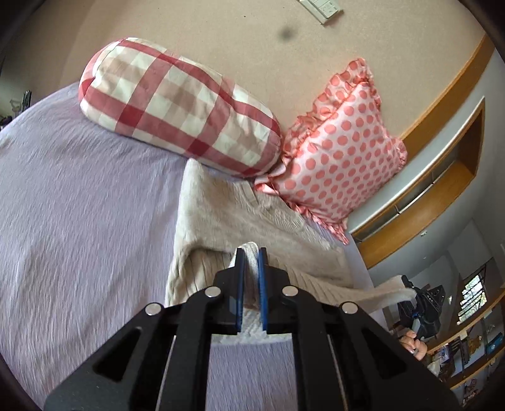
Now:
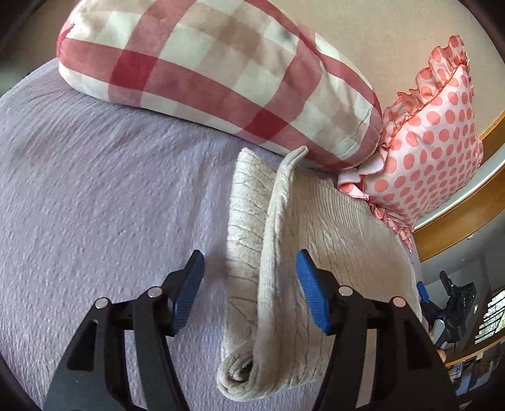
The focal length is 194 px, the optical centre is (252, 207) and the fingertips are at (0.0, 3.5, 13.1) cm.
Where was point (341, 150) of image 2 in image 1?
[247, 159]
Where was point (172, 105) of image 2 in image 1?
[149, 137]
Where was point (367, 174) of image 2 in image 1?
[275, 176]
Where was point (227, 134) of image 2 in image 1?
[177, 154]
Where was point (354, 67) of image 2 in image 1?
[258, 104]
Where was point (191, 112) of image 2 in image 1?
[158, 141]
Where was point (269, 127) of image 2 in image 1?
[200, 149]
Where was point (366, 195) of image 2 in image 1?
[276, 191]
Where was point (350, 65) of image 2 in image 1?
[255, 104]
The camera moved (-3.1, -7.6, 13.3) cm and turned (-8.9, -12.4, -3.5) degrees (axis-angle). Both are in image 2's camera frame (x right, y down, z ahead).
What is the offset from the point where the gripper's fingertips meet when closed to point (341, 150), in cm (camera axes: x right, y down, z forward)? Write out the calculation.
In image 1: (247, 159)
Lens distortion: too large to triangulate
Depth by eye ≈ 20.2 cm
Right of the camera ≈ 10.4 cm
Down from the camera ≈ -6.7 cm
From the fingertips = (right, down, depth) - fingertips = (10.4, -6.7, 20.2) - (0.0, 3.5, 13.1) = (10.4, -10.2, 7.1) cm
Between the fingers? no
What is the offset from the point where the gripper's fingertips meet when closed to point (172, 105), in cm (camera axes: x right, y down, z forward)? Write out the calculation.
In image 1: (149, 137)
Lens distortion: too large to triangulate
Depth by eye ≈ 13.7 cm
Right of the camera ≈ -6.7 cm
Down from the camera ≈ -8.5 cm
From the fingertips = (right, down, depth) - fingertips = (-6.7, -8.5, 13.7) - (0.0, 3.5, 13.1) = (-6.7, -12.0, 0.6) cm
Between the fingers? no
